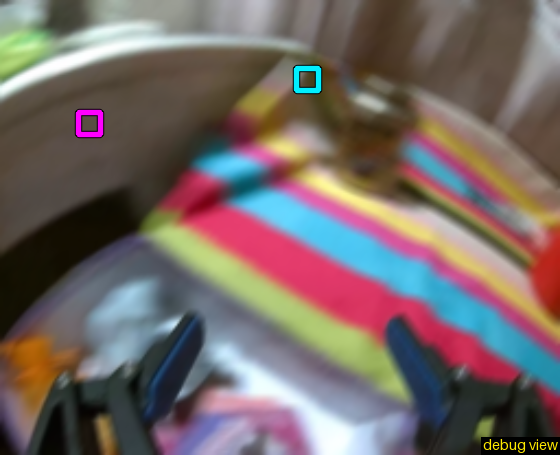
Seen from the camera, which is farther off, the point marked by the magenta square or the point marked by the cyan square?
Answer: point marked by the cyan square
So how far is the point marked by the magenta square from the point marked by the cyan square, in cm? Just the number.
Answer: 33.5
